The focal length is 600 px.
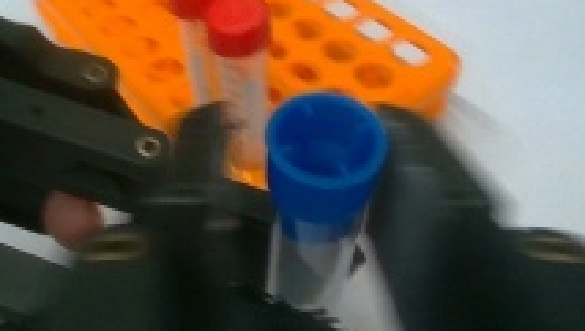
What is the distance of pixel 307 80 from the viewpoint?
271mm

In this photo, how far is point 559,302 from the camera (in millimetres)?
62

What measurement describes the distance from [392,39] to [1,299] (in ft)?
0.726

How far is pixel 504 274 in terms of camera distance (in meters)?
0.067

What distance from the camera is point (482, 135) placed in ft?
0.989

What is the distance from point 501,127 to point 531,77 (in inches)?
1.65

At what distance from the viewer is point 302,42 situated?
27.8 cm

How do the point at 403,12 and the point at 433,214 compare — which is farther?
the point at 403,12

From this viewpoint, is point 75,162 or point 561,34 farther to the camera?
point 561,34

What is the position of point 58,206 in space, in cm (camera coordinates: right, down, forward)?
(-5.4, 1.0, 13.5)

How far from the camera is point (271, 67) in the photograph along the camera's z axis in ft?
0.881

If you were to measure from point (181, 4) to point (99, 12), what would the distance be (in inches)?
5.43

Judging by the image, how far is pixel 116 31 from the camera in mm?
296

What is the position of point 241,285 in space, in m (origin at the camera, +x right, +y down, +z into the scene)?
(-0.009, 0.021, 0.104)

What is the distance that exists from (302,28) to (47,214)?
183 millimetres

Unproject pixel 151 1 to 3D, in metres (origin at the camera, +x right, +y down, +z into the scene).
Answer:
(-0.075, -0.087, 0.306)

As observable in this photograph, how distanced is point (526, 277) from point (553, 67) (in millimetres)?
296

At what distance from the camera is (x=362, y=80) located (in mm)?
270

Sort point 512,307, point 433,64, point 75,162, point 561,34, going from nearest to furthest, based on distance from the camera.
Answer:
point 512,307 < point 75,162 < point 433,64 < point 561,34

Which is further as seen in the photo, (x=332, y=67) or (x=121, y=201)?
(x=332, y=67)

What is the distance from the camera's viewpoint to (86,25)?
0.968 feet

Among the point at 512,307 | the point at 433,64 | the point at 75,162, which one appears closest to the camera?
the point at 512,307
